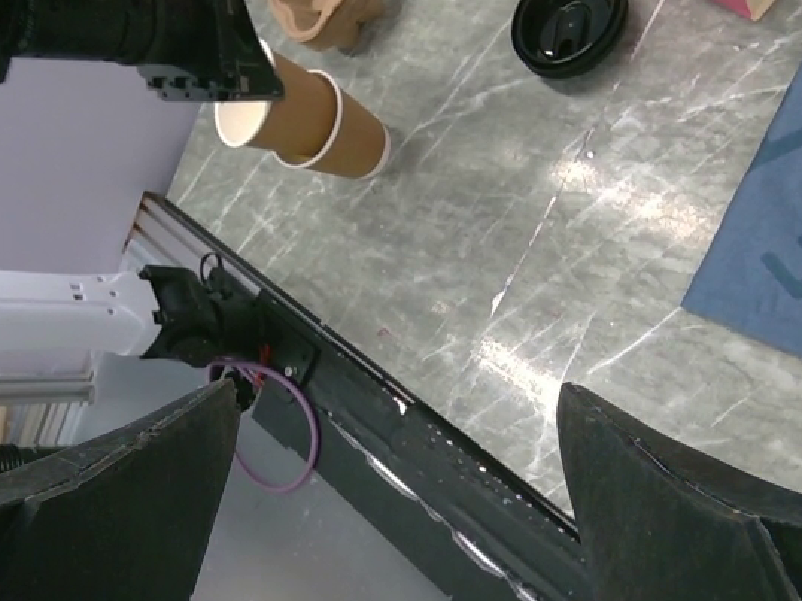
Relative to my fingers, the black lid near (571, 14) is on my right.
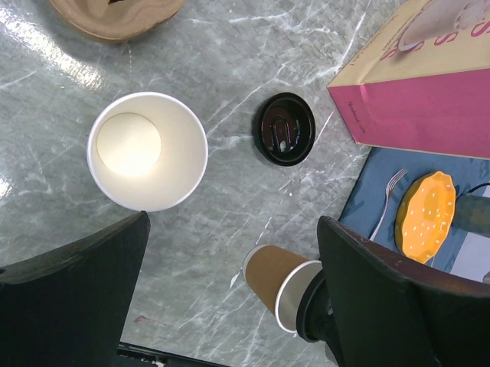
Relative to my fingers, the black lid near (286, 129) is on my right.
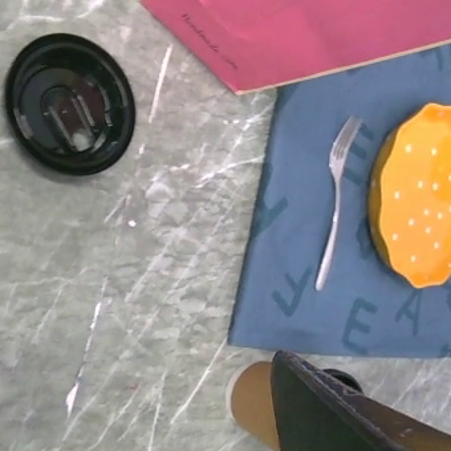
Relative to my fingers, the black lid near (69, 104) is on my left.
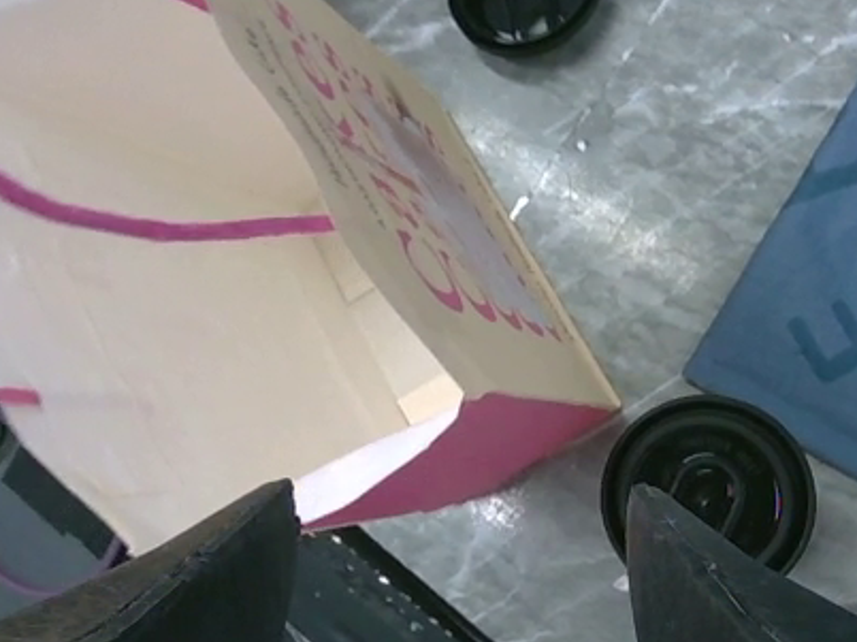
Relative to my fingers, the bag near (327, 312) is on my left.
